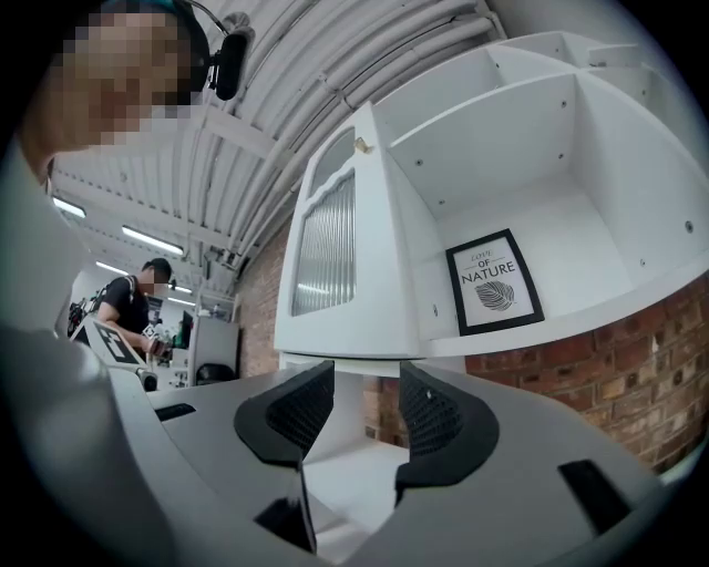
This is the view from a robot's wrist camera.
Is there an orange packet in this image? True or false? false
Find a small knob and give the pixel. Not visible? Then just say "None". (360,145)
